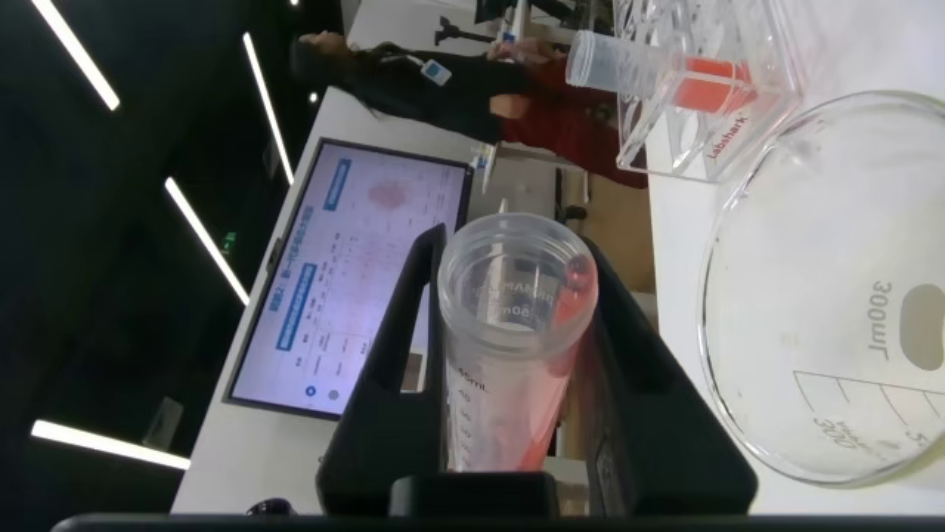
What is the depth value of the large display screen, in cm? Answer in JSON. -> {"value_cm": 326.4}
